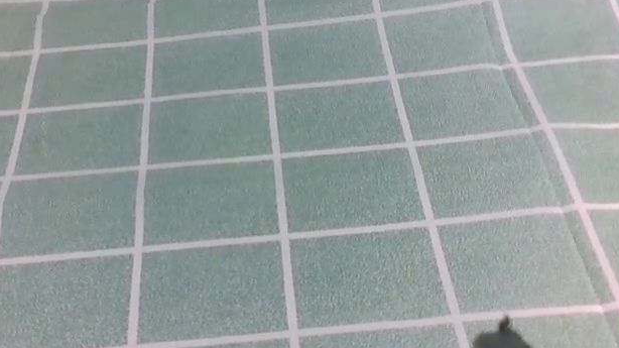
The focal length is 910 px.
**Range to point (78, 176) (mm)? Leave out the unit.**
306

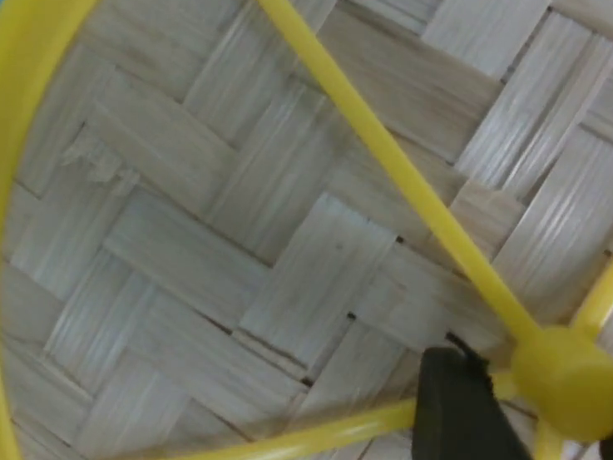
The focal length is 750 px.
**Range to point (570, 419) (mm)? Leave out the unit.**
116

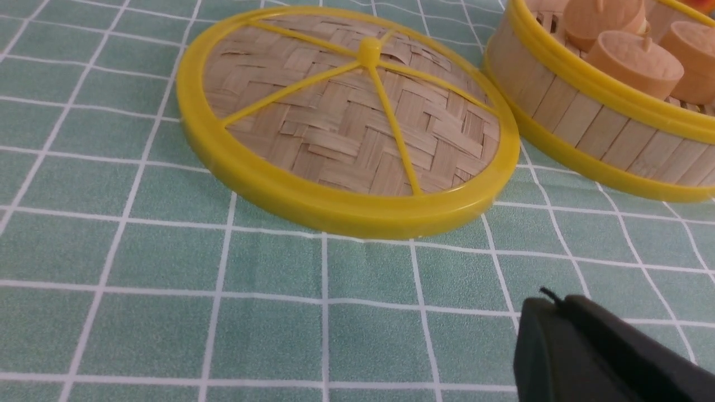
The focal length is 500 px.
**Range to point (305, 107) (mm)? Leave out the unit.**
286

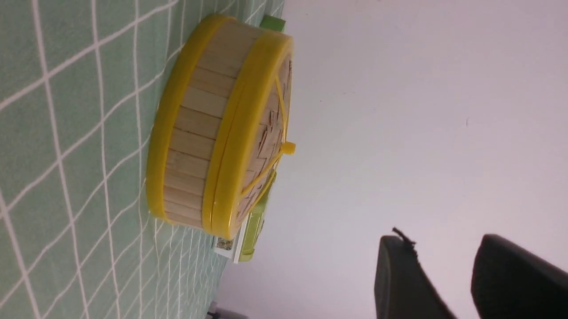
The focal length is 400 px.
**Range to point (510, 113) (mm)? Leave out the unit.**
902

